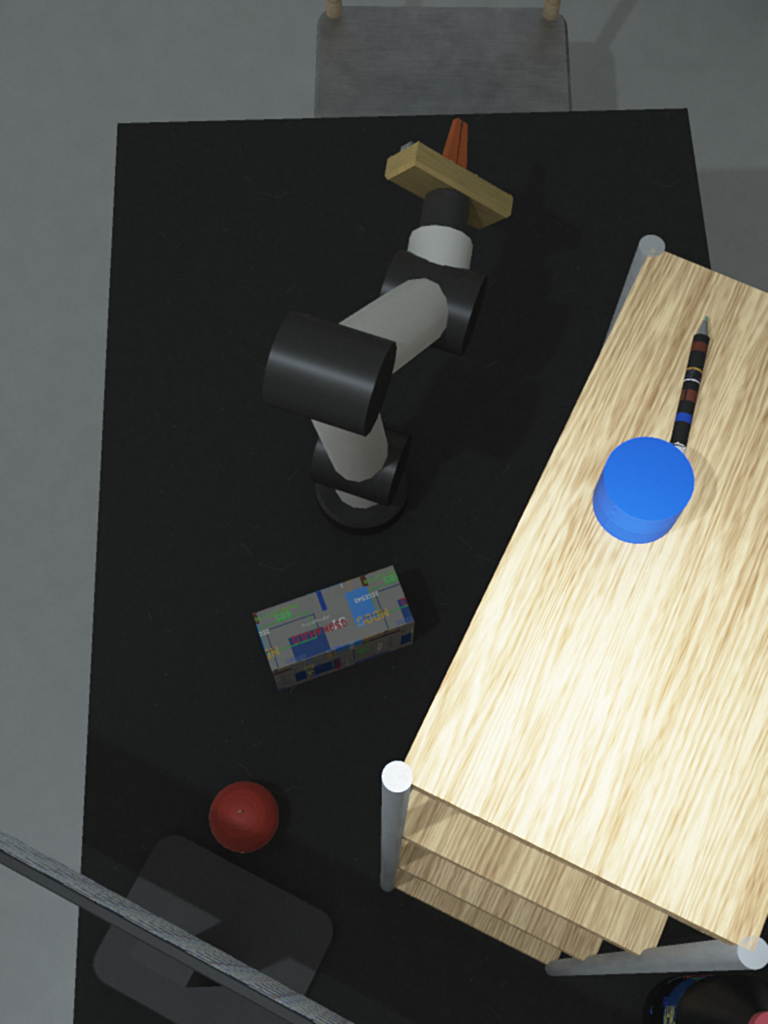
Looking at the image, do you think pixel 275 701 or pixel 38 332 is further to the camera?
pixel 38 332

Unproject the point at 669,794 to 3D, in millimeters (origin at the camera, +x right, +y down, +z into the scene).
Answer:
(147, 145, 640)

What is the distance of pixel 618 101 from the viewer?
2.687 m

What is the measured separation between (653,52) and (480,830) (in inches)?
90.19

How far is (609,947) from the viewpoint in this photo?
1330 millimetres

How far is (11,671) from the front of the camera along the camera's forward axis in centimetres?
224.0

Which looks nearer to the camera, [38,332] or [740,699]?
[740,699]

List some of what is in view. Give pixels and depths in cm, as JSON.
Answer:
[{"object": "cylinder", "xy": [642, 490], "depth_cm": 65.8}]

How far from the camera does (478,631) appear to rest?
26.36 inches

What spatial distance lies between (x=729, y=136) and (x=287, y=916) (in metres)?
1.995

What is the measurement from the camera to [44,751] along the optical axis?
219.0 cm

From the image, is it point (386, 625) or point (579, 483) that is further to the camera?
point (386, 625)

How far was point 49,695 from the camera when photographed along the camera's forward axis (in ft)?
7.300

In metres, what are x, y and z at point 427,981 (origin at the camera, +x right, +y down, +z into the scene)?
(0.046, 0.496, 1.317)

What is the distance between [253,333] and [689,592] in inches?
39.68

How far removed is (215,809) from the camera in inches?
52.09

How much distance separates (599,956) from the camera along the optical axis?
1.010m

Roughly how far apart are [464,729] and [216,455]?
0.931 meters
